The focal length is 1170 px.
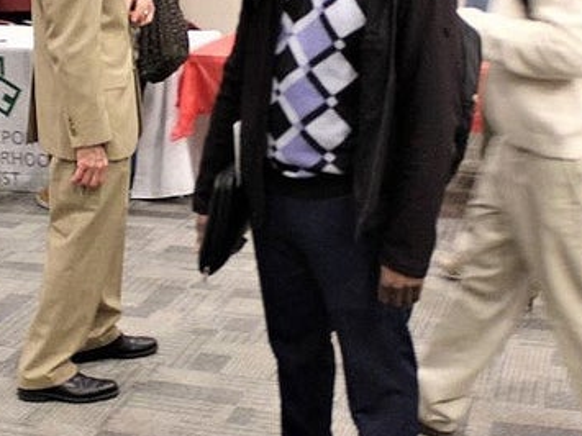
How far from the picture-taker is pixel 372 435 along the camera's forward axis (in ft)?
6.85

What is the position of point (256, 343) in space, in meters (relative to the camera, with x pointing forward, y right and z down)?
(3.26, -0.09, 0.34)

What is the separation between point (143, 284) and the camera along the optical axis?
12.3 ft

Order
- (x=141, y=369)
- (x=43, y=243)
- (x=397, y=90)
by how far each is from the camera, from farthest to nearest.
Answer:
(x=43, y=243) → (x=141, y=369) → (x=397, y=90)

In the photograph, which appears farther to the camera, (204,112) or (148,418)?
(204,112)

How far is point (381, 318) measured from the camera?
199cm

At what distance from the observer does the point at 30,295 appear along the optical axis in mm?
3658

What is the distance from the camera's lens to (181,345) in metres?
3.25

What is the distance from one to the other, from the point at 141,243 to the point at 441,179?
2455 mm

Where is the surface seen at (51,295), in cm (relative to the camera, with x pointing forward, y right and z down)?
(279, -56, 18)

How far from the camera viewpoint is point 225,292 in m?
3.66

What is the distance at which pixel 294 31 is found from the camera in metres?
1.91

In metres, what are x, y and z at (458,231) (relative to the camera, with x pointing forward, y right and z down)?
(4.35, 0.62, 0.05)

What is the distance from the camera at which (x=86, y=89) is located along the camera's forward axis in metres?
2.56

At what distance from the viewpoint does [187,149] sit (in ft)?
15.3

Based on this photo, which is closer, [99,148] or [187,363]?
[99,148]

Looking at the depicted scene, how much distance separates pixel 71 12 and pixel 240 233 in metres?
0.73

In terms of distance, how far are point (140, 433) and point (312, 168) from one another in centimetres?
105

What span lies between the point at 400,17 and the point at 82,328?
4.50ft

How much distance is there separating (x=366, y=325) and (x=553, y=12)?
2.21ft

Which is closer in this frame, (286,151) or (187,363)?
(286,151)

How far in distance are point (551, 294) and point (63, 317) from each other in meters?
1.15

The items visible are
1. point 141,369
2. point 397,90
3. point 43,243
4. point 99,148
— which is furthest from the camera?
point 43,243
